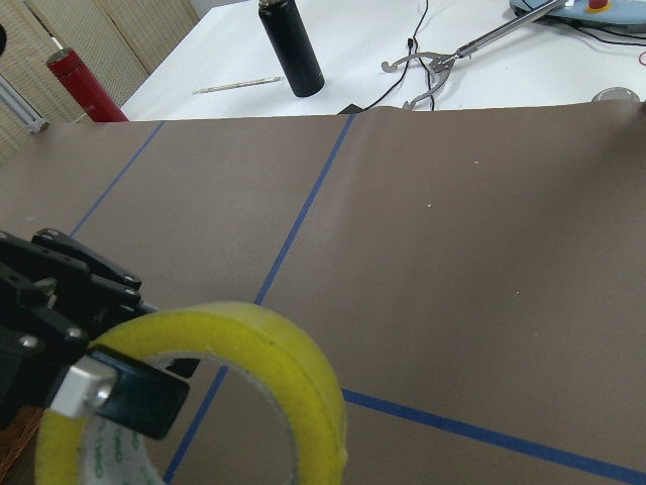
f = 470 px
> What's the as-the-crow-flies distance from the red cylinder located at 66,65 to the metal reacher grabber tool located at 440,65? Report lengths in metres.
0.749 m
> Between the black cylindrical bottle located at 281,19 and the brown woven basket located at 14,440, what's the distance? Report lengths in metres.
0.754 m
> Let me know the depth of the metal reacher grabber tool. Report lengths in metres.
0.851 m
